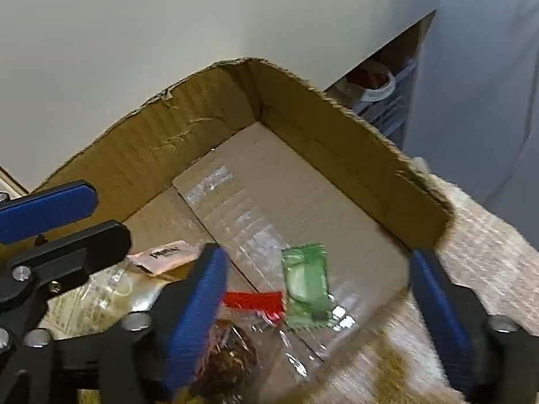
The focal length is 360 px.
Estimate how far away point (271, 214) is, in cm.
21.1
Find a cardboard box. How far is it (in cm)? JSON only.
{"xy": [360, 143], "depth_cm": 17.8}
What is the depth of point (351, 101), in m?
0.605
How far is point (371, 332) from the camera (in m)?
0.170
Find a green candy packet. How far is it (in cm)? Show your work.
Location: (306, 285)
Opposite edges: (285, 287), (328, 285)
Size in the image = sqrt((328 - 285)^2 + (287 - 285)^2) = 43 px
Physical size: about 2.2 cm
Depth = focal length * physical size / size in the image = 360 * 2.2 / 43 = 18.4 cm
